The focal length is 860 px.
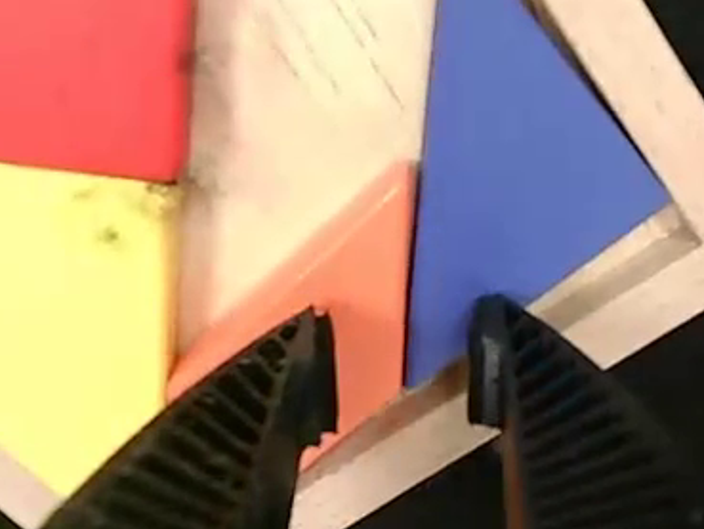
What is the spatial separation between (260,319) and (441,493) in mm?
48

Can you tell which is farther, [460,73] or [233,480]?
[460,73]

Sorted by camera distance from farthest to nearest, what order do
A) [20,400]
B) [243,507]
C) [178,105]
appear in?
[20,400] → [178,105] → [243,507]

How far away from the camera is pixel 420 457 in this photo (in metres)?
0.143

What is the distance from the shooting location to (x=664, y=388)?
0.144m

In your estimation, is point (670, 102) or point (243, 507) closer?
point (243, 507)

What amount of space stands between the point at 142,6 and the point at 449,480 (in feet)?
0.301

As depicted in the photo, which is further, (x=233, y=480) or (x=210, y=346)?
(x=210, y=346)

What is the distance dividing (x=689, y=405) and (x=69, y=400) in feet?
0.330

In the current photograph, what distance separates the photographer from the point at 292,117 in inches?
4.80

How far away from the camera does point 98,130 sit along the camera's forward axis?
11.7 cm

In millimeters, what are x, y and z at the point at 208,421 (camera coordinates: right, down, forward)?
(-17, 18, 105)

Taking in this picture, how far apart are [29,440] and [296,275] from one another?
50 mm

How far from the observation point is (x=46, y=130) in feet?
0.383

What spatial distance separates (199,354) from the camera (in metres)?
0.136

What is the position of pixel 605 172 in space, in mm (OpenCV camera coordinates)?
(36, -13, 122)

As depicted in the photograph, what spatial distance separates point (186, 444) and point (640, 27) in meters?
0.079

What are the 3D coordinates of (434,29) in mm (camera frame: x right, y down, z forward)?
(11, -32, 115)

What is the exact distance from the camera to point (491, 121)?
119mm

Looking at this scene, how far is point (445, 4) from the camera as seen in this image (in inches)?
4.41

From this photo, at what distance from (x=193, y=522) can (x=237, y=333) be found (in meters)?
0.045

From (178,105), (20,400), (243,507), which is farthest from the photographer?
(20,400)

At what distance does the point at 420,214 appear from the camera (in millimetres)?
126
